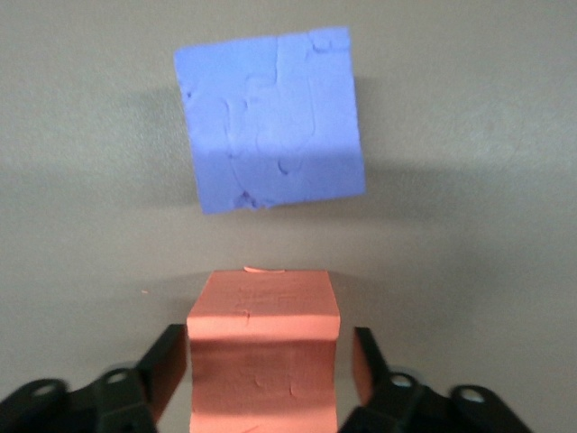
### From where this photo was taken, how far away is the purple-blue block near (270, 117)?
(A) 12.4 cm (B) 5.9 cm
A

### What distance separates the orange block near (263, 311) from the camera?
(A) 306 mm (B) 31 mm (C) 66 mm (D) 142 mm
D

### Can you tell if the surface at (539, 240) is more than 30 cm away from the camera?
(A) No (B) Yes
A

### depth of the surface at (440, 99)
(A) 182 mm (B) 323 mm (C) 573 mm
A

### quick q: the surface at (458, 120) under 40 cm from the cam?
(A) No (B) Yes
B

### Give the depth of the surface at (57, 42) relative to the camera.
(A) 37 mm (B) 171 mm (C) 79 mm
B

